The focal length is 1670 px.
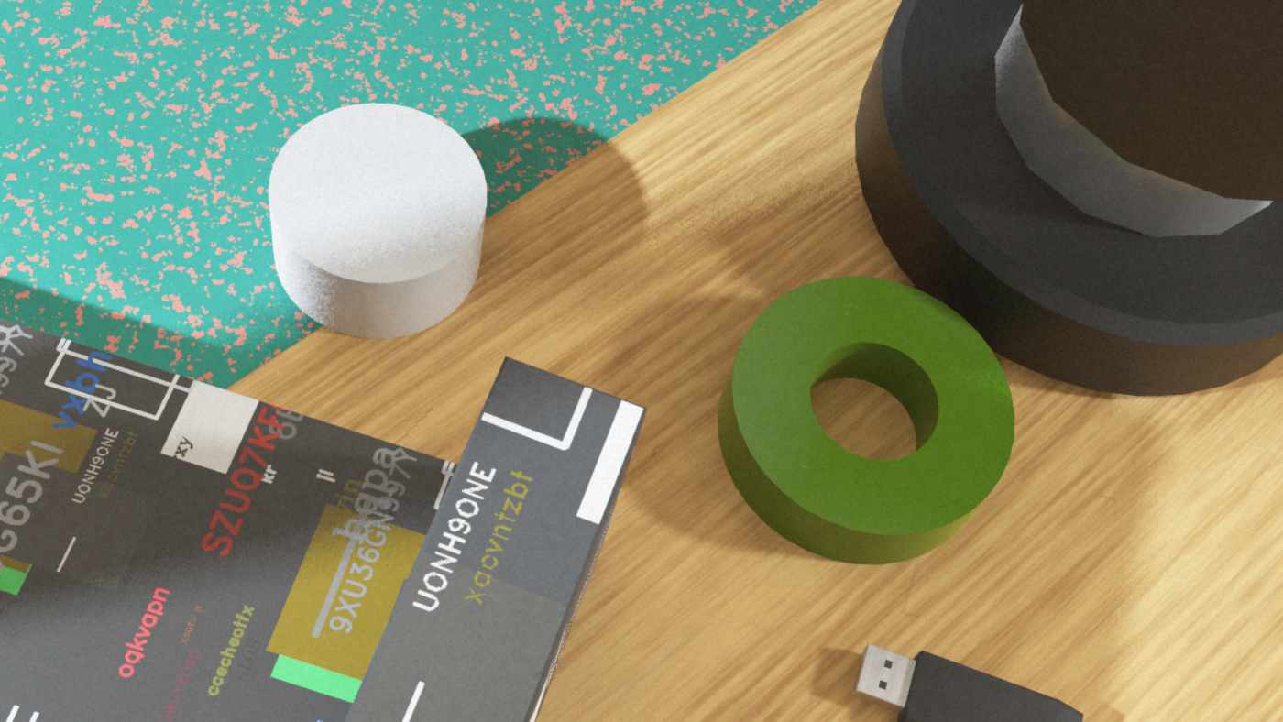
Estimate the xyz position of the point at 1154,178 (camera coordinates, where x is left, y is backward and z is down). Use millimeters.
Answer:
(-123, -400, -44)

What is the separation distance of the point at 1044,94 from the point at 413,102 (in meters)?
0.165

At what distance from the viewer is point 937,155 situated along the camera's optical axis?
0.421 meters

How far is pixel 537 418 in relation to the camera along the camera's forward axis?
0.321m

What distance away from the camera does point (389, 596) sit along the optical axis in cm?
35.8

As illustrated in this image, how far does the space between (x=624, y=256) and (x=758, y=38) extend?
0.086 meters

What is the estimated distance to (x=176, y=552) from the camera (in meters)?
0.356

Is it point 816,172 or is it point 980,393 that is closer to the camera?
point 980,393

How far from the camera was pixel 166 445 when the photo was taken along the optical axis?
367 millimetres

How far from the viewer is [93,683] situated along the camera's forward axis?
1.117 ft

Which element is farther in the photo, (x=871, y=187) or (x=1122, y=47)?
(x=871, y=187)

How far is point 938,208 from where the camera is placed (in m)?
0.416

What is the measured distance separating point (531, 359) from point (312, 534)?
79 millimetres

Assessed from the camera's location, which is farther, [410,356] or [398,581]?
[410,356]

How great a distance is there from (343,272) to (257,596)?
0.080m

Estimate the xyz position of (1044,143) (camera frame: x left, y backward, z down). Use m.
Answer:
(-0.100, -0.413, -0.054)

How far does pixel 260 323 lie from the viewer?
0.410 meters

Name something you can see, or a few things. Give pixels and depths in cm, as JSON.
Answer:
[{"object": "plug", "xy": [949, 691], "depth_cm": 38.2}, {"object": "cap", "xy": [377, 219], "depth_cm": 39.7}]
